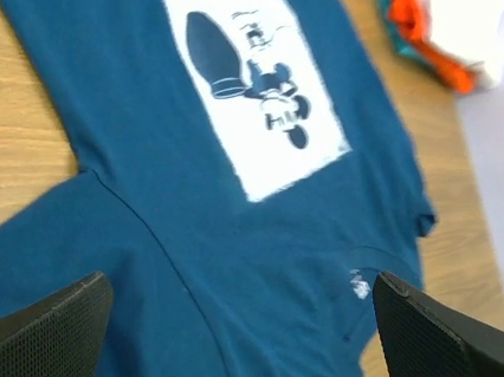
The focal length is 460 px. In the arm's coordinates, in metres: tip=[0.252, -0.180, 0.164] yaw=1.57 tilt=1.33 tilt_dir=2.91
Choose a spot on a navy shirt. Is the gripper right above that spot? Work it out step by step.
Navy shirt: pixel (240, 199)
Where the gripper would land: (60, 330)
Error right in the image: about 0.125 m
Error up in the image: about 0.114 m
Image right, in the arm's axes = (cos(yaw), sin(yaw)) = (cos(1.57), sin(1.57)) = (0.001, 1.000)
Image up, in the arm's axes = (-sin(yaw), cos(yaw)) = (-1.000, 0.001)
Move = error right * image right + error up * image up = 0.125 * (0.001, 1.000) + 0.114 * (-1.000, 0.001) = (-0.114, 0.125) m
Target = tip + move = (0.252, -0.180) + (-0.114, 0.125) = (0.138, -0.055) m
Distance to move = sqrt((-0.114)^2 + 0.125^2) = 0.169 m
Lined up (within 0.02 m)? 0.169 >= 0.02, so no
